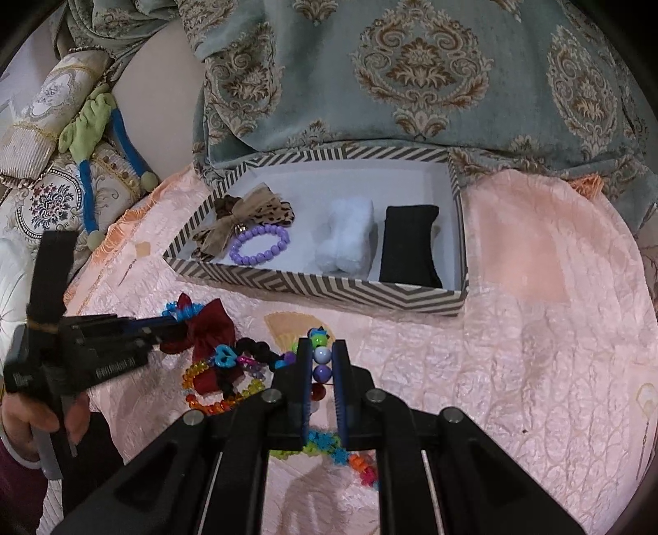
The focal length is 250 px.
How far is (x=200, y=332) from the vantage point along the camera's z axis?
200 mm

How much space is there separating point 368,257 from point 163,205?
45.2 cm

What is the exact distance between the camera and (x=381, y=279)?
7.60 inches

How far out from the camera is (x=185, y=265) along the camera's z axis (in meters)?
0.260

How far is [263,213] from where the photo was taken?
297 millimetres

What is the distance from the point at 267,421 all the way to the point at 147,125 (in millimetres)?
857

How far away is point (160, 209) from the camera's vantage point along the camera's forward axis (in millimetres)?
437

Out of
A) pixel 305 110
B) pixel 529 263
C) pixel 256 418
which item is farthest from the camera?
pixel 305 110

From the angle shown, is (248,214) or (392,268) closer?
(392,268)

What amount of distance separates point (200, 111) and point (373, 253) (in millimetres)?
478

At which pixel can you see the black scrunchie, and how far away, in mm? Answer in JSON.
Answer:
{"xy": [255, 350], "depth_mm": 188}

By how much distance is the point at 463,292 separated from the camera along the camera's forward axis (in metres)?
0.150

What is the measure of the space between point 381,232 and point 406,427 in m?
0.214

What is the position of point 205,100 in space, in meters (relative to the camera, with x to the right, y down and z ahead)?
(-0.223, -0.361, 0.370)

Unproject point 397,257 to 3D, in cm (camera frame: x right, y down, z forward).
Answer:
(6.4, -1.9, 19.4)

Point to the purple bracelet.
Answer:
[260,245]

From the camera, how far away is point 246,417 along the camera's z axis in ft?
0.220

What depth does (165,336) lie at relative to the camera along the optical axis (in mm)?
187

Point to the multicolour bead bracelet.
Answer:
(321, 359)

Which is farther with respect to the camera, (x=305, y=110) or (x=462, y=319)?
(x=305, y=110)
